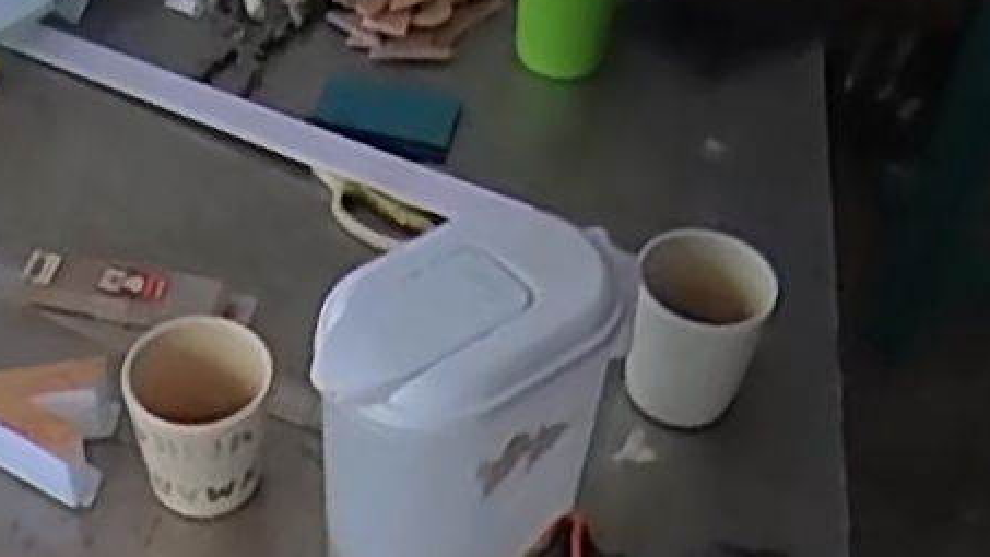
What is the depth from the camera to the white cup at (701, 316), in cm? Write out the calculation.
Edge pixels: (699, 228), (699, 429)
Real size across the view ≈ 11.1 cm
Size in pixels = 429 - 228 = 201 px
Focal length ≈ 1450 px
Distance = focal length · real size / size in pixels = 1450 · 11.1 / 201 = 80.1 cm
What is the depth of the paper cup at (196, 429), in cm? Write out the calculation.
Edge pixels: (196, 315), (196, 519)
Real size across the view ≈ 10.7 cm
Size in pixels = 519 - 315 = 204 px
Distance = focal length · real size / size in pixels = 1450 · 10.7 / 204 = 76.1 cm
